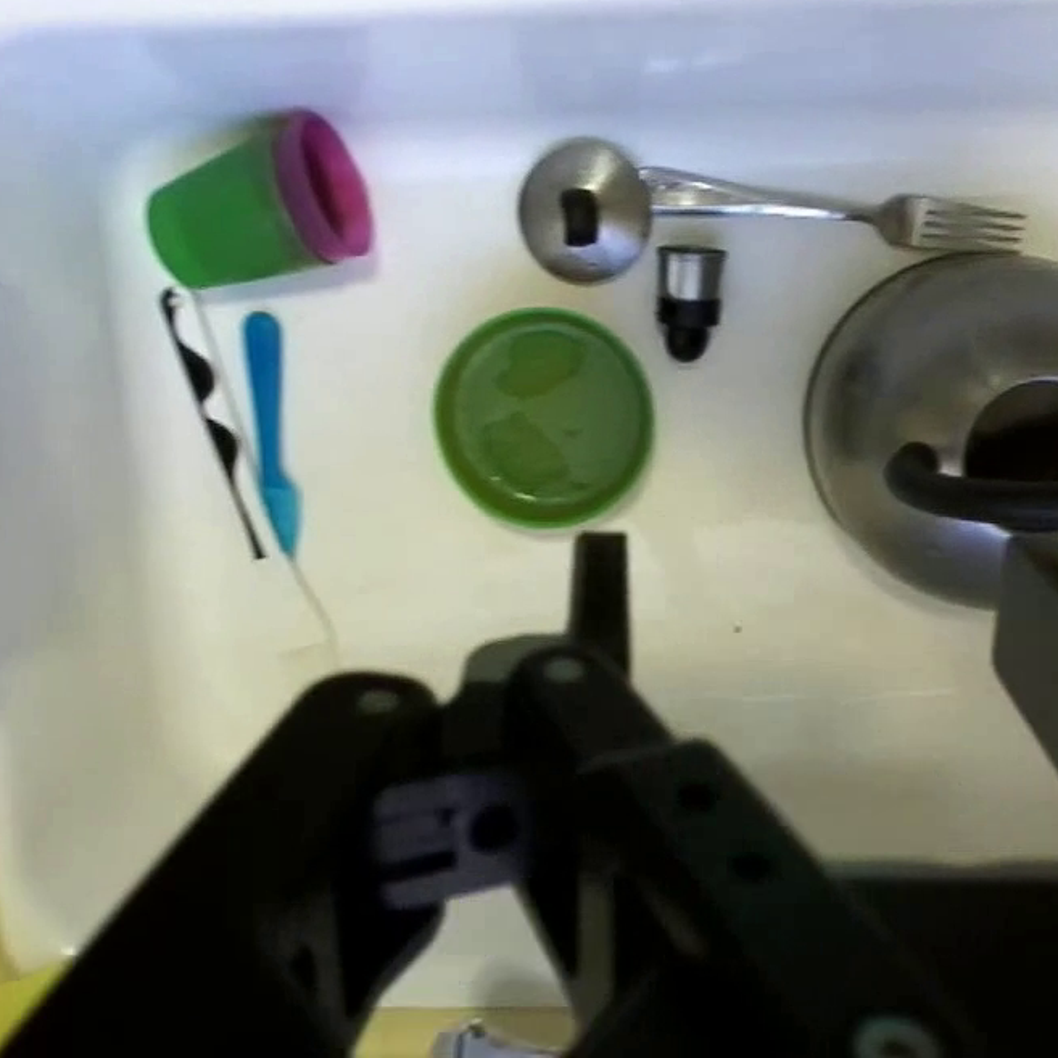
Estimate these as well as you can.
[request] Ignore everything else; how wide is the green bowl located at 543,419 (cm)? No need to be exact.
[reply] Just about 12 centimeters.
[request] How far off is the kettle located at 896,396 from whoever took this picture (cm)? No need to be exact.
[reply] Roughly 58 centimeters from the viewpoint.
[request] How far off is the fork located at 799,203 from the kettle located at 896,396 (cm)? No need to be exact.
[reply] I get 13 centimeters.
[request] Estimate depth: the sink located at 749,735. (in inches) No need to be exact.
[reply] That's 28 inches.
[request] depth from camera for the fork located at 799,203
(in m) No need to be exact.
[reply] Close to 0.64 meters.
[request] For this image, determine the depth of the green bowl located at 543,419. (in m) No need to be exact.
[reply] Roughly 0.64 meters from the viewpoint.
